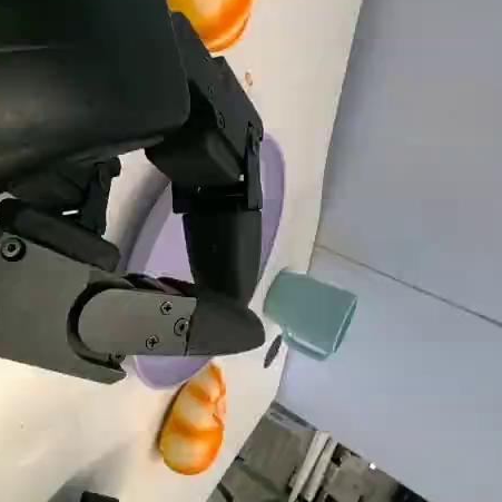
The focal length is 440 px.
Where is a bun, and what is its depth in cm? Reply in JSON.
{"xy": [193, 417], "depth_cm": 40.5}
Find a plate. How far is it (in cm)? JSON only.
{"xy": [275, 190], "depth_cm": 36.0}
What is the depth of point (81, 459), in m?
0.308
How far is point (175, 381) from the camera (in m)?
0.339
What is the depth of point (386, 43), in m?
0.469
